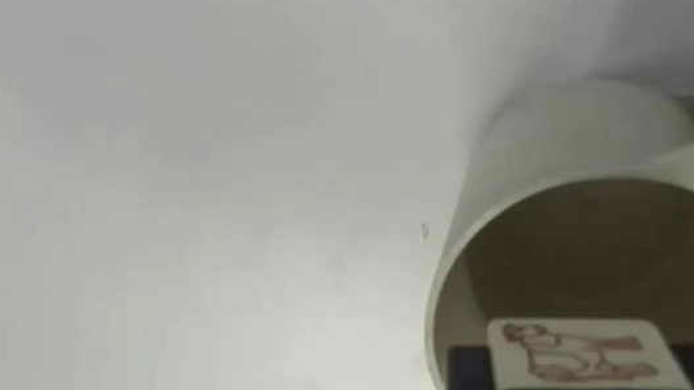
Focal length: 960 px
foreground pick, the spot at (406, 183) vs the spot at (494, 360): the spot at (494, 360)
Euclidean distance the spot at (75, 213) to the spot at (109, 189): 0.016m
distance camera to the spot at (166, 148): 0.321m
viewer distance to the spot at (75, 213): 0.335m
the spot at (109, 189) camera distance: 0.329m
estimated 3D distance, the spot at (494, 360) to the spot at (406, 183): 0.155m
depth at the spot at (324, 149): 0.310m
